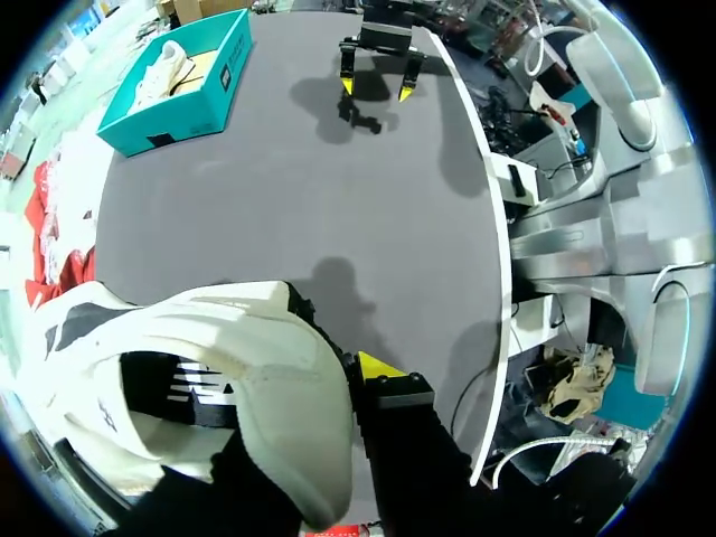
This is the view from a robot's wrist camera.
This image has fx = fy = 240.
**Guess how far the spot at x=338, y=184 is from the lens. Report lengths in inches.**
16.6 in.

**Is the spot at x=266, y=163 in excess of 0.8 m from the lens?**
No.

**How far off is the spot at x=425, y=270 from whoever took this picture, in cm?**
43.7 cm.

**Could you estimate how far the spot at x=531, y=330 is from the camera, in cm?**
74.4 cm.

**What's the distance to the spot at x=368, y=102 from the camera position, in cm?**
44.8 cm.

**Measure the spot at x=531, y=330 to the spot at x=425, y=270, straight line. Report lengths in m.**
0.742 m.

